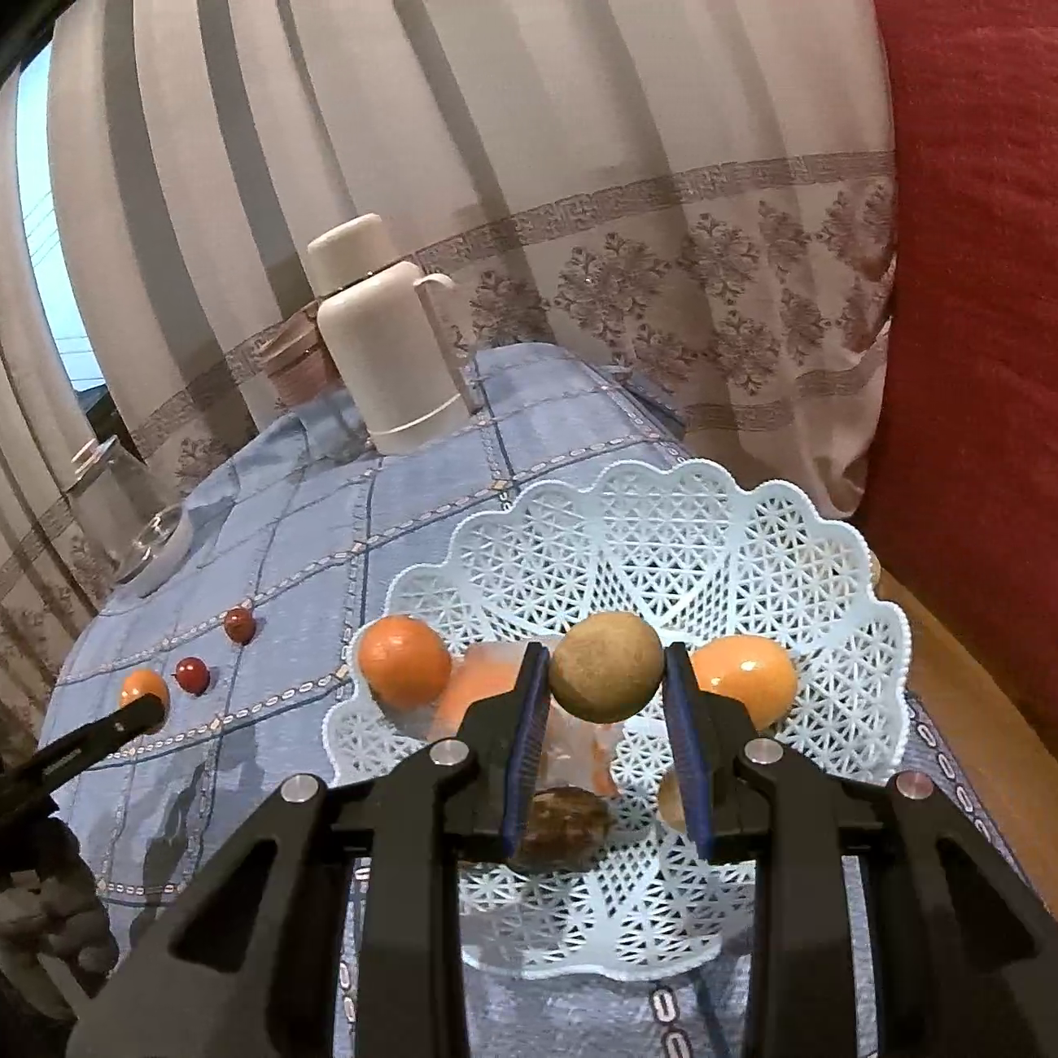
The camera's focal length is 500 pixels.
Suppose two grippers wait at opposite side edges of the image. Which one, right or left, has the longer reach to the pale blue lattice basket at x=689, y=530? Left
Starting from the centre of the picture, which direction leads toward the pale blue lattice basket at x=689, y=530, left or right? Right
